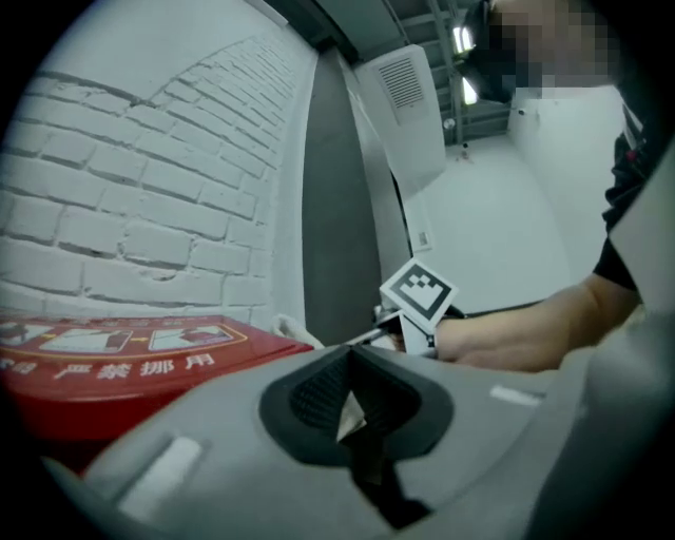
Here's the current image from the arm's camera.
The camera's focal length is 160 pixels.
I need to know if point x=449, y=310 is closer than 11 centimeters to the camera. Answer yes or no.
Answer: no
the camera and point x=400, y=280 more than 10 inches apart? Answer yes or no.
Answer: no
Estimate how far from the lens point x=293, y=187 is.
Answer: 37.6 centimeters
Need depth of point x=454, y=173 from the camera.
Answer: 201.7 centimeters
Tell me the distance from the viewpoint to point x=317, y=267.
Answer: 35.9 centimeters
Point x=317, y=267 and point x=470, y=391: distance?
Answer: 33.9 centimeters
